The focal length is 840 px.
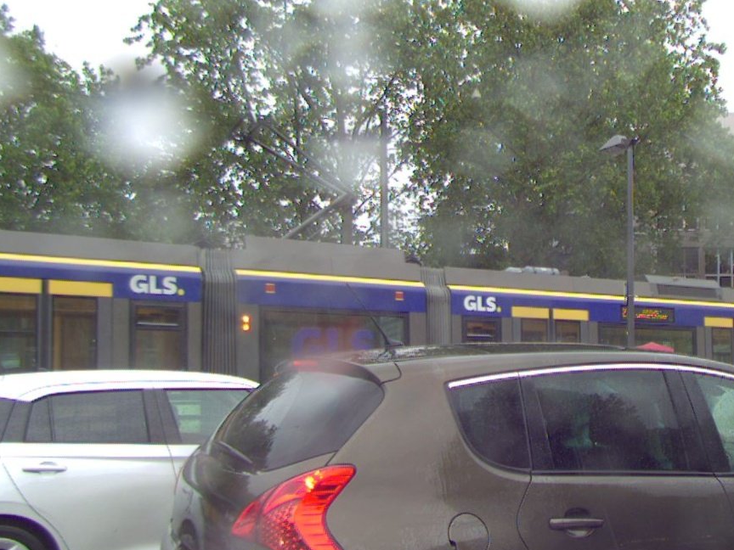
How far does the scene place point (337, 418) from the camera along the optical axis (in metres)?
2.48

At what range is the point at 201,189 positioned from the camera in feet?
111

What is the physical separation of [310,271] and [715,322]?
7.92m

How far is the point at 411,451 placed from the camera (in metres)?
2.71

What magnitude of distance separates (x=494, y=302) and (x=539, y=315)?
0.92m

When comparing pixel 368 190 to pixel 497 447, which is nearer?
pixel 497 447

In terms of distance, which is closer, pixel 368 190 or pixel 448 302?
pixel 448 302

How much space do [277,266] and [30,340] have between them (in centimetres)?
333

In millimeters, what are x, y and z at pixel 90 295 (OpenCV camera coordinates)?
(-3447, 289, 11204)

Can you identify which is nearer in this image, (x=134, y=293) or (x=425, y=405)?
(x=425, y=405)

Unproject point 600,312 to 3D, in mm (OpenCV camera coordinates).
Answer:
(4089, 610, 14252)

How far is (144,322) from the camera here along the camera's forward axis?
1140 centimetres

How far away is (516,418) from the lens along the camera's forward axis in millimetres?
2786

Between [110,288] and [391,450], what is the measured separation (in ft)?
30.3

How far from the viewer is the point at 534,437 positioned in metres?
2.81

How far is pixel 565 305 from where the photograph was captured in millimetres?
14065

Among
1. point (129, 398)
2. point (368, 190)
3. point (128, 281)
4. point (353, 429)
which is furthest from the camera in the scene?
point (368, 190)

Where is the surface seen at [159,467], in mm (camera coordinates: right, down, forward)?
(-1327, 1202, 5555)

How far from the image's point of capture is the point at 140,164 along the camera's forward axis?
38871mm

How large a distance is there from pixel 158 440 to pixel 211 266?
20.9 feet

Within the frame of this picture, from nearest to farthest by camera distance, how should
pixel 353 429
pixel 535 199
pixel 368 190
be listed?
pixel 353 429
pixel 535 199
pixel 368 190

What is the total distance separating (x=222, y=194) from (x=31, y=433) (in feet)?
114

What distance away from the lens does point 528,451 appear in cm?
283
